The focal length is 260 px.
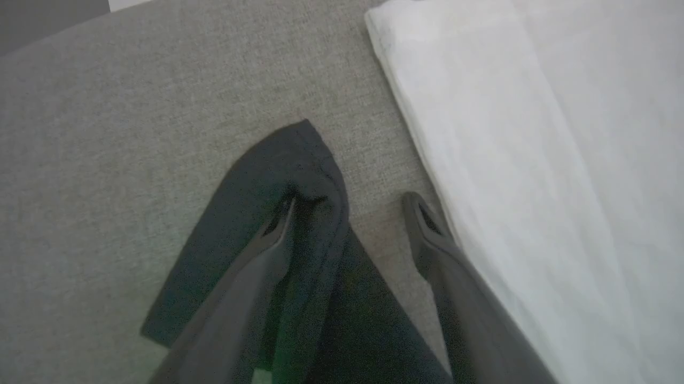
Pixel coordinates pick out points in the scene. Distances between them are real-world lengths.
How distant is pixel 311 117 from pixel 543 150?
0.092 meters

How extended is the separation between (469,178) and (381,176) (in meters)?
0.035

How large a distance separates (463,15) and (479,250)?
95 mm

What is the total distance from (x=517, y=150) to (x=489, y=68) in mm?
36

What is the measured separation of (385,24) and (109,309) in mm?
162

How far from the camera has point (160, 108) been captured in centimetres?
10.7

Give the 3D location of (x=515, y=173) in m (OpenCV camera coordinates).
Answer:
(0.069, -0.004, 0.103)

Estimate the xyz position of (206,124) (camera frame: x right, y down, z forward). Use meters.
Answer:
(-0.054, -0.024, 0.106)

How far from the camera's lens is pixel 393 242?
0.344 feet

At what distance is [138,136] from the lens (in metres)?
0.106

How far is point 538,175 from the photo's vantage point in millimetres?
102

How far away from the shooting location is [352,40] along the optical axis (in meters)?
0.107

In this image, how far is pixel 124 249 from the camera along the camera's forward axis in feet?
0.339

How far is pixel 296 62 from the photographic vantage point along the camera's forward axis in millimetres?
107

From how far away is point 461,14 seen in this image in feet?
0.344

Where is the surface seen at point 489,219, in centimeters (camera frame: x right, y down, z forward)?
(5.8, 1.4, 10.2)

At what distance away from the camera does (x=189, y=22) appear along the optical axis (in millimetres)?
110

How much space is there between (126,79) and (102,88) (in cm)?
1.2
